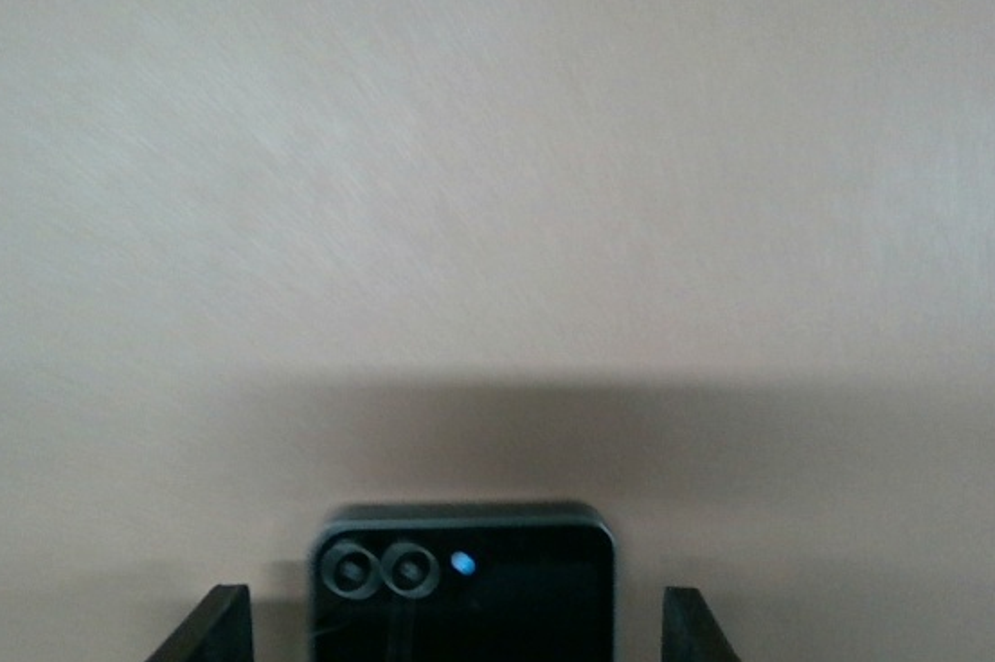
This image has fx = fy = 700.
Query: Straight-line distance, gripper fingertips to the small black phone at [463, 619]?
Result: ~0.4 cm
